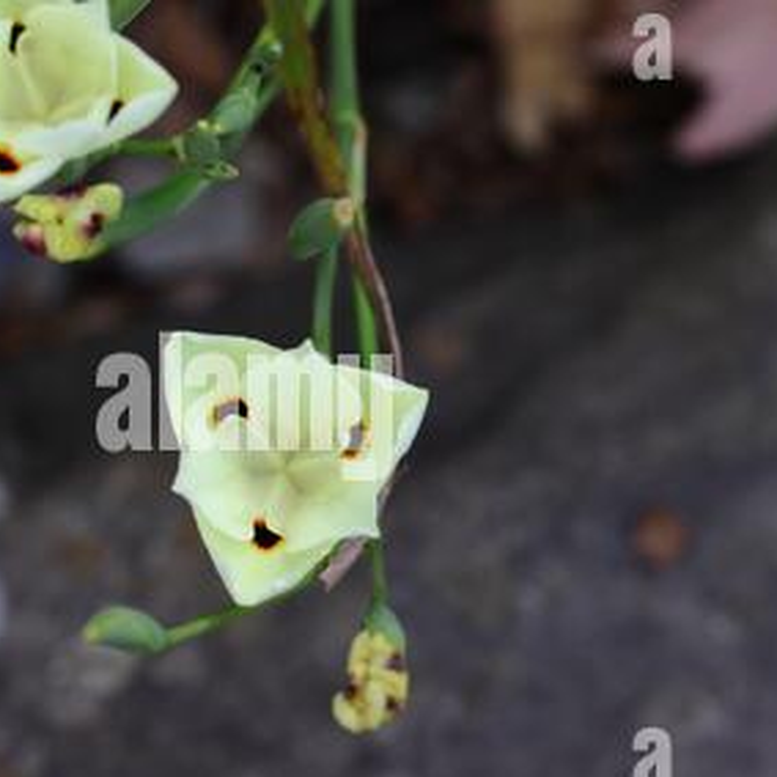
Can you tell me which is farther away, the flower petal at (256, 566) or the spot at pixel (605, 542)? The spot at pixel (605, 542)
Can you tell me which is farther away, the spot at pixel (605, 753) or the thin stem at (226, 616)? The spot at pixel (605, 753)
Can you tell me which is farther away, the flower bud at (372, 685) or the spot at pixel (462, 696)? The spot at pixel (462, 696)
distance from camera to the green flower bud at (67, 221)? 59.6 cm
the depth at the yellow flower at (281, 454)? 60.1 cm
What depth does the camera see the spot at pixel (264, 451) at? 59.9 cm
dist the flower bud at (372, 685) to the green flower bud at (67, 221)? 12.1 cm
